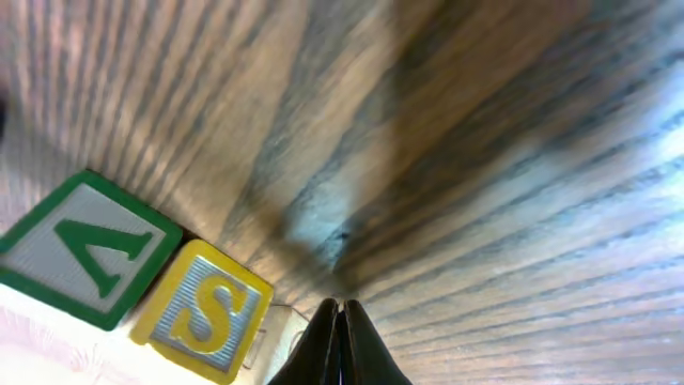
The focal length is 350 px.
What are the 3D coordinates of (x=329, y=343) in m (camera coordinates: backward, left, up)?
(-0.069, 0.002, -0.030)

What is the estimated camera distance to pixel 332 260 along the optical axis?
0.085 meters

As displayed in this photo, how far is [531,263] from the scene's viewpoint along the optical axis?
2.58 inches

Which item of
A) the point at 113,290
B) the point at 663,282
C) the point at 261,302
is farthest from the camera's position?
the point at 261,302

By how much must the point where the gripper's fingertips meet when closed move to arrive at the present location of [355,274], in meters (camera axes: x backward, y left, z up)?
(0.008, -0.004, 0.014)

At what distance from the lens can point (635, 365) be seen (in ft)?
0.264

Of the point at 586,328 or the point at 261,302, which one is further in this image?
the point at 261,302

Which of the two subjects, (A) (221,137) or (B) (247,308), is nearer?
(A) (221,137)

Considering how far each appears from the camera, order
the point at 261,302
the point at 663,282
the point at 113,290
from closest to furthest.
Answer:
the point at 663,282, the point at 113,290, the point at 261,302

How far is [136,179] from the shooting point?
8.4 cm

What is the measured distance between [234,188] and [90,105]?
32 millimetres

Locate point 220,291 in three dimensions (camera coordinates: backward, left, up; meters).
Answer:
(-0.095, 0.033, -0.028)

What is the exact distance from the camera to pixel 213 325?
0.091 meters

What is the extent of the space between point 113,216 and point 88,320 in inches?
0.96

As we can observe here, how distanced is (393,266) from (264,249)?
1.34 inches

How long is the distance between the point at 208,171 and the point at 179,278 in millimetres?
34

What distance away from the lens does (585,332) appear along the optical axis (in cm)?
7.6

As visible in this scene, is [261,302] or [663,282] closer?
[663,282]

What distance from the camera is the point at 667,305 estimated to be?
6.3cm

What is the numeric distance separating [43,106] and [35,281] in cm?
3.7

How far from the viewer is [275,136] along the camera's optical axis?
60 millimetres

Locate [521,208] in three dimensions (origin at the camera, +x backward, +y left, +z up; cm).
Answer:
(-5.6, -3.0, -0.3)

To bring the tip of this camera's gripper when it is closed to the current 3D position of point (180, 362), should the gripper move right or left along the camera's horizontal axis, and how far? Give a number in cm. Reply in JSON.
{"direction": "left", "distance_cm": 3.8}

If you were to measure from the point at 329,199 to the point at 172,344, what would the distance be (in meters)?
0.054

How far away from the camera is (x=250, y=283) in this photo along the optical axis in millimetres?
101

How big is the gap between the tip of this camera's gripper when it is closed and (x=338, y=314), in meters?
0.010
